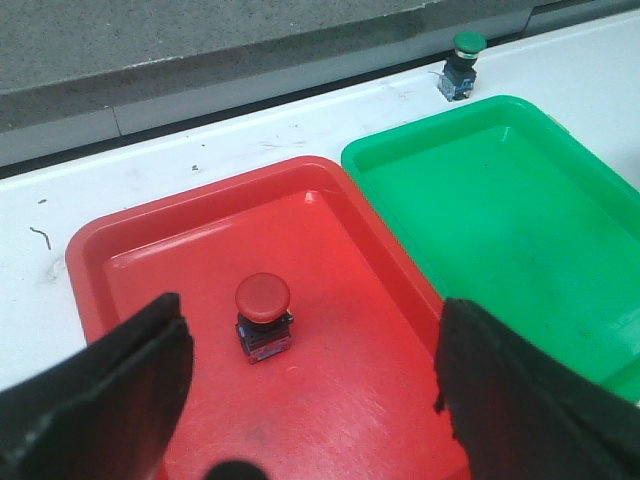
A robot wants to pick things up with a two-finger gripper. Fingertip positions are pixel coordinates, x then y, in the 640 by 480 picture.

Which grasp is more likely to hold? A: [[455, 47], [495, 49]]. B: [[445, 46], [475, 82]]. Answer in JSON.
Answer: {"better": "B", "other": "slips"}

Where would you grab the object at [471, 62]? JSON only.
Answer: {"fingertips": [[440, 63], [485, 62]]}

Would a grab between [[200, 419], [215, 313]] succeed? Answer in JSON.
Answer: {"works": false, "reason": "slips"}

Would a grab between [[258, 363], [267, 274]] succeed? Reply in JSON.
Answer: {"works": true}

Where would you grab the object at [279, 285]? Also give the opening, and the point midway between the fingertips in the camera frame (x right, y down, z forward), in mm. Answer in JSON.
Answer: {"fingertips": [[223, 318], [304, 313]], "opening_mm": 59, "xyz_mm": [-42, 72, 361]}

